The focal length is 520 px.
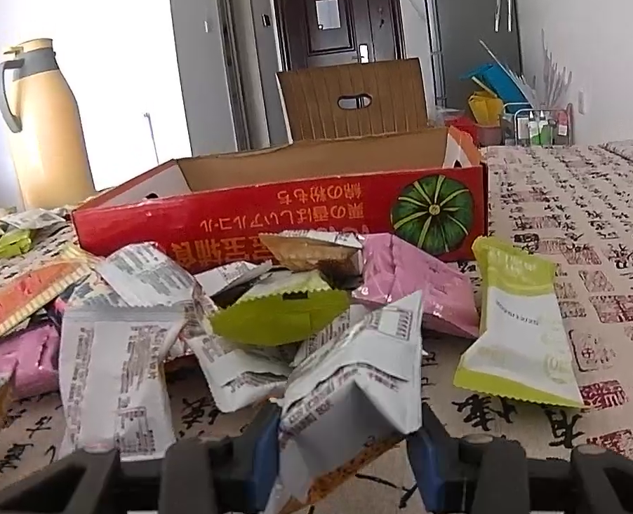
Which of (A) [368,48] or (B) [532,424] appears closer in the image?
(B) [532,424]

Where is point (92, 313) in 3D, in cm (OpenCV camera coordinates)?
(-10.3, 2.4, 22.4)

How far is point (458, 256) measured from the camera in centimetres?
36.5

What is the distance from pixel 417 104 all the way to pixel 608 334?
121.3cm

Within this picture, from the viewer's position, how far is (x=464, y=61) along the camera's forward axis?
9.708 feet

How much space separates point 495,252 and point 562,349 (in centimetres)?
9.4

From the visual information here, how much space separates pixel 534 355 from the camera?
0.203 metres

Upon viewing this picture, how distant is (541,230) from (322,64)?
15.566 ft

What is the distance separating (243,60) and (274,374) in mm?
4238

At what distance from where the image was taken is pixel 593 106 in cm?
169.2

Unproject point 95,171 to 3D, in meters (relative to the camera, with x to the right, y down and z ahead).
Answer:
(-1.415, -0.562, 3.118)

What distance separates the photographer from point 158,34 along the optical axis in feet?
9.064

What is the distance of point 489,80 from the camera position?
2.643 m

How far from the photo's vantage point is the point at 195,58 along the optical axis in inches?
120.31

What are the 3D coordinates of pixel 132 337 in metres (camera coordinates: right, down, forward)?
(-0.081, 0.034, 0.218)

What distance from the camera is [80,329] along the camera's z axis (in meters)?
0.221

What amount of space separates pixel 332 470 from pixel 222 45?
12.516 feet

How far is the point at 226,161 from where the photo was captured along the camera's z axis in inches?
23.42

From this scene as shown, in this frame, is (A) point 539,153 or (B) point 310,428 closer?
(B) point 310,428

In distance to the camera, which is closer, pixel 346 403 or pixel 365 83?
pixel 346 403

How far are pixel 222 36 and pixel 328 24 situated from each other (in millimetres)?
1522

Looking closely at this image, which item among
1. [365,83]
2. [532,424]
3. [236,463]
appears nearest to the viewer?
[236,463]

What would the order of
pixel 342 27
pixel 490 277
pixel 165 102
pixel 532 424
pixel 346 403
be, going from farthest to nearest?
pixel 342 27
pixel 165 102
pixel 490 277
pixel 532 424
pixel 346 403
